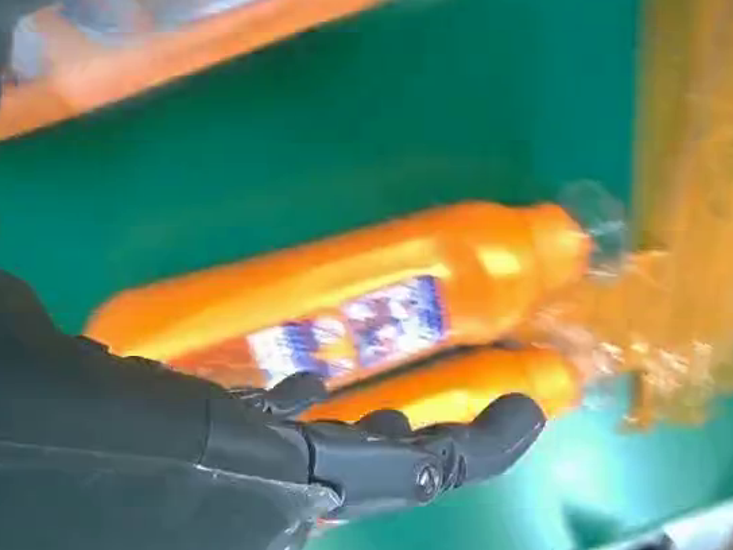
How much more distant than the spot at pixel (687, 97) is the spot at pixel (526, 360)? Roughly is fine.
2 in.
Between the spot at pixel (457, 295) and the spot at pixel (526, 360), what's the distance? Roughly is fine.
4 in.
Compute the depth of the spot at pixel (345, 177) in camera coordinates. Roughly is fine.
12 in.
